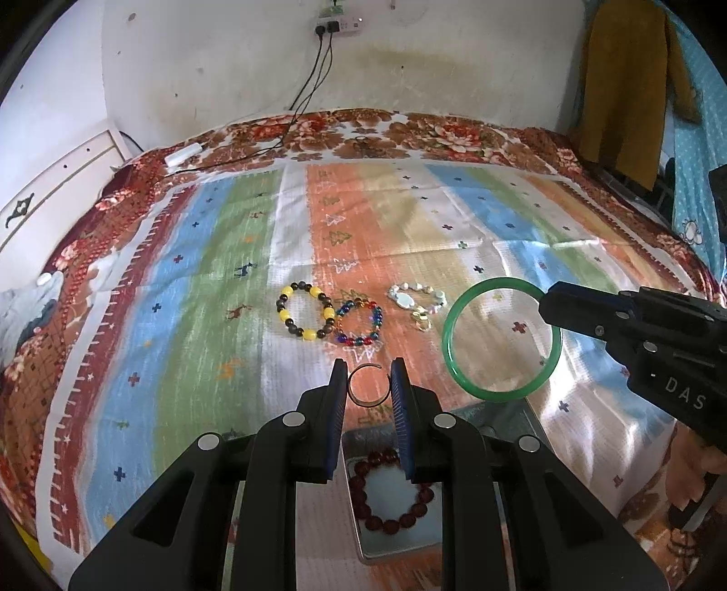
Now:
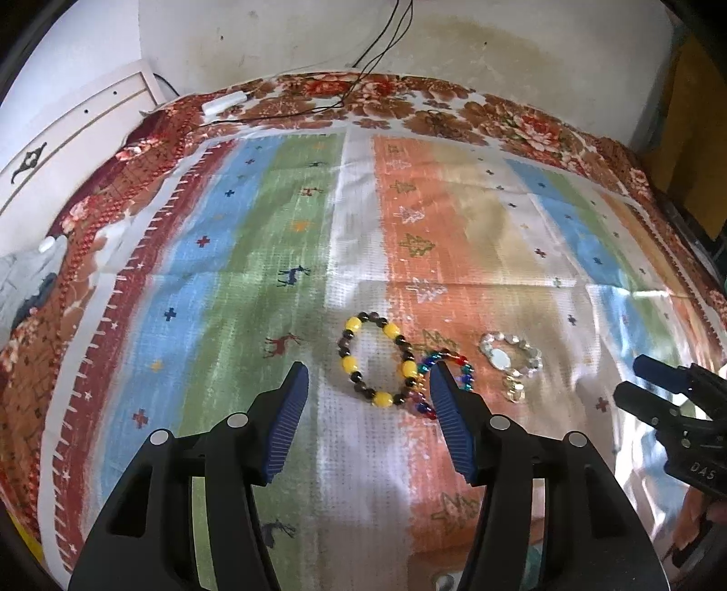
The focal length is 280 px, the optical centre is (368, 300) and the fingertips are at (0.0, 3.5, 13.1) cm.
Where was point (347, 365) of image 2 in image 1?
[282, 316]
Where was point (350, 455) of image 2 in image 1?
[286, 375]
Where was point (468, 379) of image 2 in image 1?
[379, 317]
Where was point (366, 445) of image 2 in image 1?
[298, 367]
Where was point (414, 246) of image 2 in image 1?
[335, 238]
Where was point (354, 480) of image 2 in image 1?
[290, 392]
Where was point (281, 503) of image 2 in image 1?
[234, 414]
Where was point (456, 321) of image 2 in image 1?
[368, 281]
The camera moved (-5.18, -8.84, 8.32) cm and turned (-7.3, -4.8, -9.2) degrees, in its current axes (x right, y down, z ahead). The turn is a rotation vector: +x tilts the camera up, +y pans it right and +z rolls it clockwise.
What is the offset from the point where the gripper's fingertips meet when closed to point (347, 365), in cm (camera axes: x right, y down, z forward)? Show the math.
Match in image 1: (282, 316)
Lens distortion: small
With the camera's turn undone = (282, 316) rotated by (7.3, 4.8, 9.2) degrees = (308, 269)
Disparity in y = 269 - 365 = -96 px
Pixels from centre = 269 - 300 = -31 px
Depth = (focal length * move down - pixels from centre * move ahead) / disparity = (280 * (-8.84) - (-31) * 8.32) / (-96) = (-2475.2 - (-257.92)) / (-96) = -2217.28 / (-96) = 23.1 cm
Right of the camera: about -1.8 cm
Down from the camera: about 5.5 cm
Offset = (right, down, depth) - fingertips = (-1.8, 5.5, 23.1) - (0.0, 3.5, 13.1) = (-1.8, 2.0, 10.0) cm
Is that point where the fingertips would close? no
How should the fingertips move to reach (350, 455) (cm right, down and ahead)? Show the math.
Match in image 1: (286, 375)
Lens distortion: too large to triangulate
Estimated depth: about 18.6 cm
Right of the camera: about -1.4 cm
Down from the camera: about 11.6 cm
Offset = (right, down, depth) - fingertips = (-1.4, 11.6, 18.6) - (0.0, 3.5, 13.1) = (-1.4, 8.1, 5.5) cm
Is that point where the fingertips would close? no
